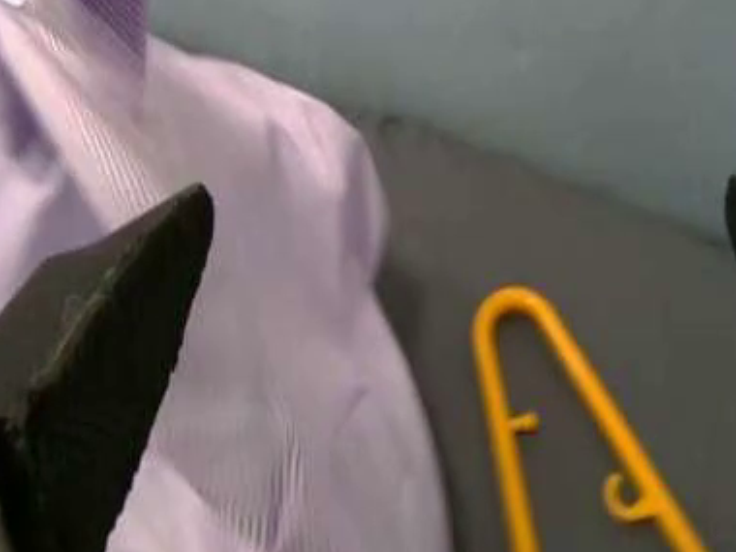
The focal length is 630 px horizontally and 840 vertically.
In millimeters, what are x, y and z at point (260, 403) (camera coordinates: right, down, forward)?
(-46, 41, 282)

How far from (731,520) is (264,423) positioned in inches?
9.51

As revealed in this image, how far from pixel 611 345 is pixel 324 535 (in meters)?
0.210

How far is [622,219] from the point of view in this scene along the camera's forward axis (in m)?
0.462

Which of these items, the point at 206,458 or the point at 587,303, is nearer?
the point at 206,458

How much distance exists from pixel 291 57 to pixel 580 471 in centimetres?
37.4

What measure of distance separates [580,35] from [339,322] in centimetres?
23.8

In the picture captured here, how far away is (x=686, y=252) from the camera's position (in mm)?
442

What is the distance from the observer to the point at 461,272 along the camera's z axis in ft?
1.399

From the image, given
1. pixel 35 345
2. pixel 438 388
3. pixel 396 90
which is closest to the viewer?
pixel 35 345

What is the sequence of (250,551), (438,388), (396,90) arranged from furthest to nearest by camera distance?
(396,90) → (438,388) → (250,551)

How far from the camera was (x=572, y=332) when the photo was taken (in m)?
0.394

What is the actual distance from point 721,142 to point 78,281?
0.427 meters

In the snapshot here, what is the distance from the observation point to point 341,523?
0.284m

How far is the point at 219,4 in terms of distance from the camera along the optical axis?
1.926 feet

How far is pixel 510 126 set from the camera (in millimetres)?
488

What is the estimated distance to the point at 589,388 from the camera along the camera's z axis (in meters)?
0.353

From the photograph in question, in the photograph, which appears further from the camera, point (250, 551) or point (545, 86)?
point (545, 86)

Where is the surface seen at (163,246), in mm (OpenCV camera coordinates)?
(-33, -4, 105)

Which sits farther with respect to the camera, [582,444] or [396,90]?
[396,90]

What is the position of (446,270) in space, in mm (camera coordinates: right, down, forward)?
(53, -4, 428)

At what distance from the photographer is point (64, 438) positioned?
0.081 m

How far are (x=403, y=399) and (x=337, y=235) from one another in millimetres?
72
